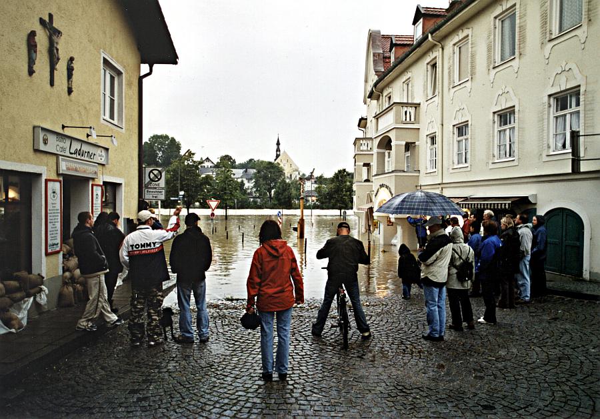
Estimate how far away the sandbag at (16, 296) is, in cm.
673.8
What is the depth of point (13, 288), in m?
6.75
